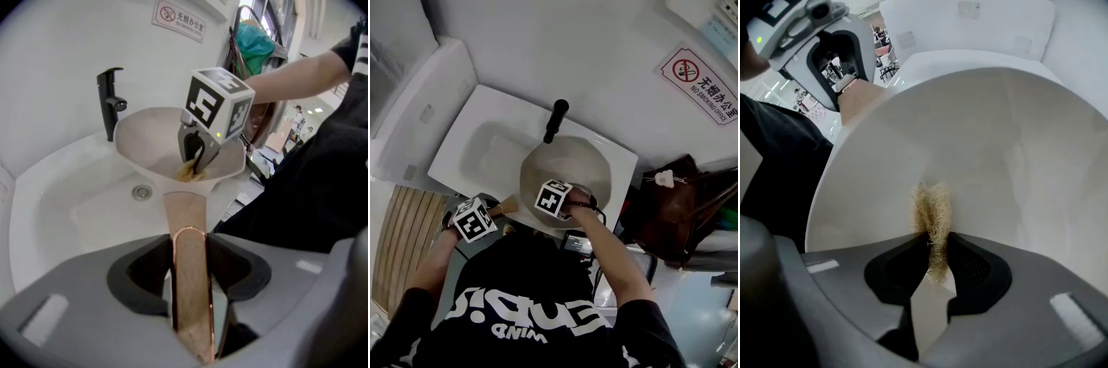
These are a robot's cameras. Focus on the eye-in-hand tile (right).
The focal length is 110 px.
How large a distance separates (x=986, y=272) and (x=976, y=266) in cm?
1.1

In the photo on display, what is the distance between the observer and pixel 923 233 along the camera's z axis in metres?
0.100

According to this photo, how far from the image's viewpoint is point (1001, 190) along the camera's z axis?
9.1cm

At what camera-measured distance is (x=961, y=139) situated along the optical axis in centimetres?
11.3

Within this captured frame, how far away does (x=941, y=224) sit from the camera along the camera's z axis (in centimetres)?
9.5

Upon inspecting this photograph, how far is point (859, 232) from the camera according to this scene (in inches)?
4.91

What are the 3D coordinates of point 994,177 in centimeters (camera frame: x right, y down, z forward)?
(7.1, -0.6, 9.6)

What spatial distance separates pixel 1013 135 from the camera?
0.088m

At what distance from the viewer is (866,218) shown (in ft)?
0.422

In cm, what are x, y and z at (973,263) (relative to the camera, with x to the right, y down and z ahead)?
(3.2, 5.5, 6.0)

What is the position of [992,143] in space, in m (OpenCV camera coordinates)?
(0.071, -0.043, 0.097)

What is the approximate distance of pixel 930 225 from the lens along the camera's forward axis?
0.100 metres

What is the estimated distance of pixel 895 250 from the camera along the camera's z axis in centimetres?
7.1
